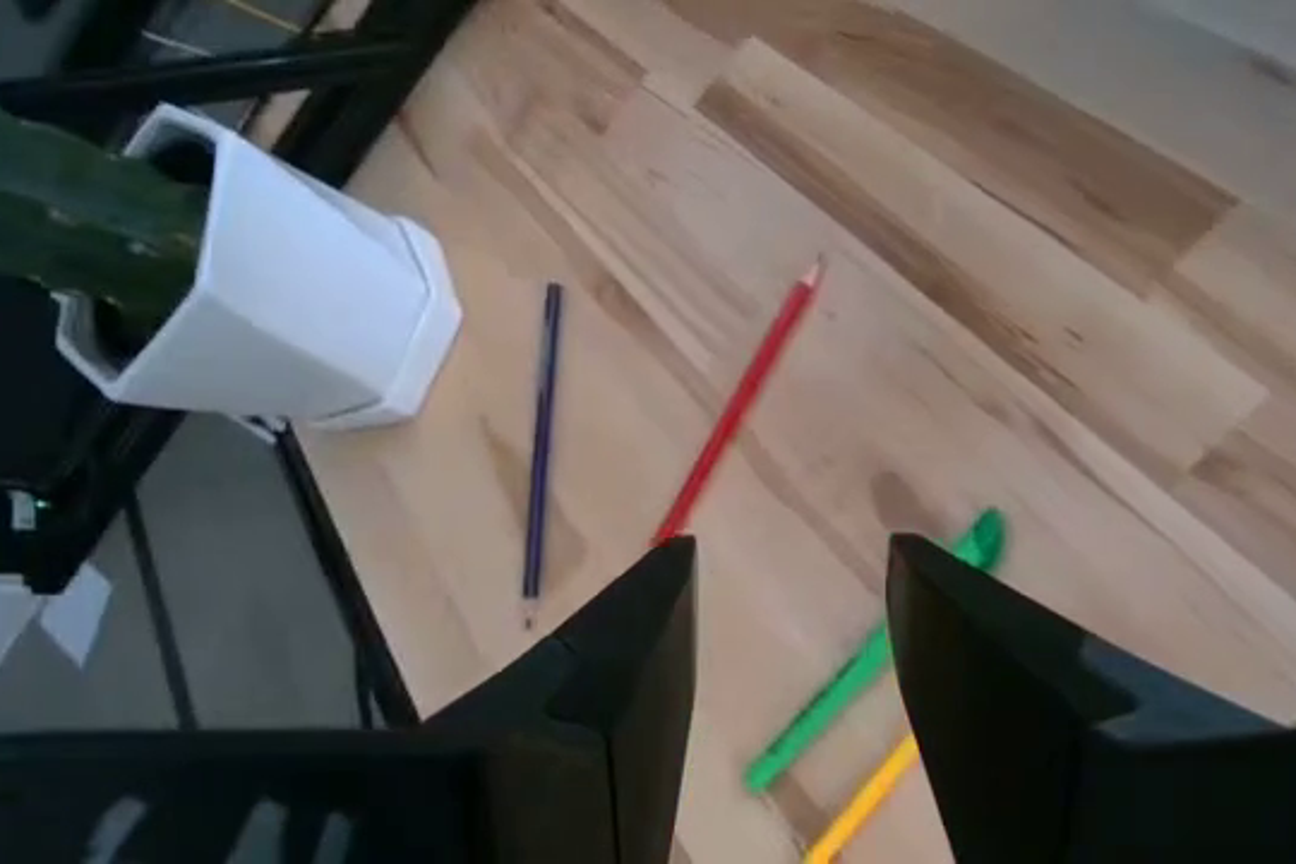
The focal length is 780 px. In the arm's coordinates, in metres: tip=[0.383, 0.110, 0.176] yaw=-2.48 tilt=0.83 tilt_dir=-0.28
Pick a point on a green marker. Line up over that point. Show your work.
Green marker: pixel (817, 711)
Spot straight below the gripper: (1059, 620)
Error right in the image ≈ -0.086 m
Error up in the image ≈ -0.031 m
Image right, in the arm's axes = (cos(yaw), sin(yaw)) = (cos(-2.48), sin(-2.48)) = (-0.789, -0.614)
Image up, in the arm's axes = (-sin(yaw), cos(yaw)) = (0.614, -0.789)
Move = error right * image right + error up * image up = -0.086 * (-0.789, -0.614) + (-0.031) * (0.614, -0.789) = (0.049, 0.077) m
New position = tip + move = (0.383, 0.110) + (0.049, 0.077) = (0.432, 0.187) m
Distance to move = sqrt(0.049^2 + 0.077^2) = 0.091 m
Lined up already (within 0.02 m)? 0.091 >= 0.02, so no
